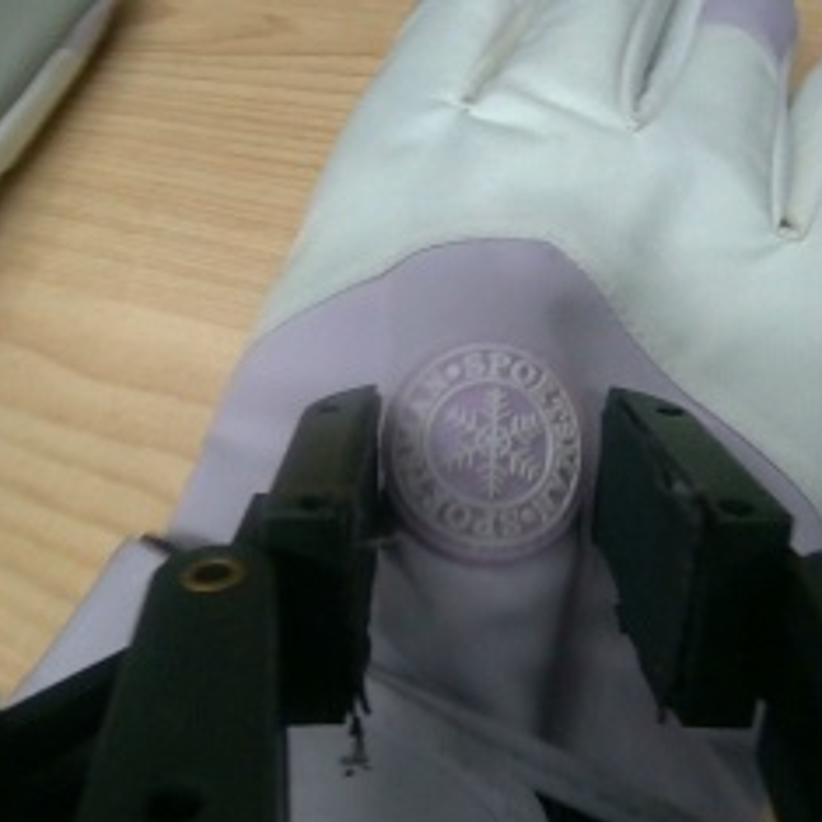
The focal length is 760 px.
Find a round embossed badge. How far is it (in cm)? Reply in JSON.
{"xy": [480, 428], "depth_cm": 9.8}
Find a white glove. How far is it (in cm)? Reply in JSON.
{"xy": [631, 239], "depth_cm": 13.1}
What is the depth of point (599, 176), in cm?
14.0
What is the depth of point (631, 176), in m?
0.14
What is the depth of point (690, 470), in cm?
7.8
